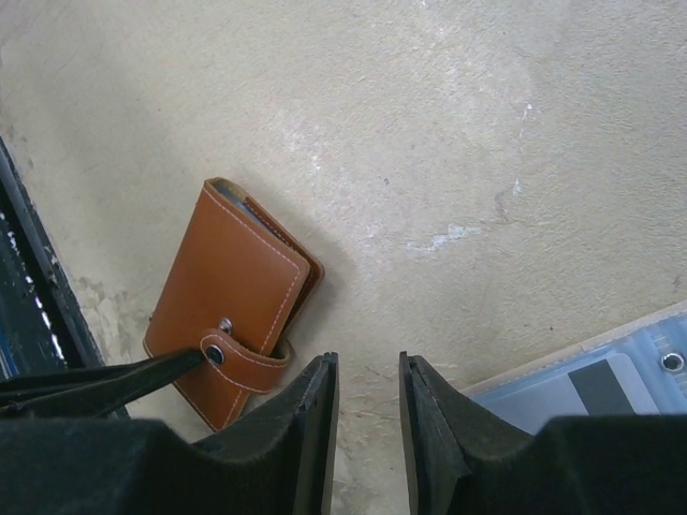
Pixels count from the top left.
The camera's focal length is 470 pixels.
farther of the spot at (682, 73) and the spot at (75, 263)	The spot at (75, 263).
distance the spot at (682, 73) to the spot at (75, 263)	34.2 cm.
depth at the spot at (89, 71)	30.1 cm.
the spot at (378, 432) observed depth	19.9 cm.
Euclidean distance the spot at (677, 215) to the spot at (378, 432)	14.0 cm.
the spot at (677, 215) camera range	13.7 cm.
camera depth of the spot at (309, 332)	21.7 cm.
the spot at (277, 482) camera depth	5.6 cm.
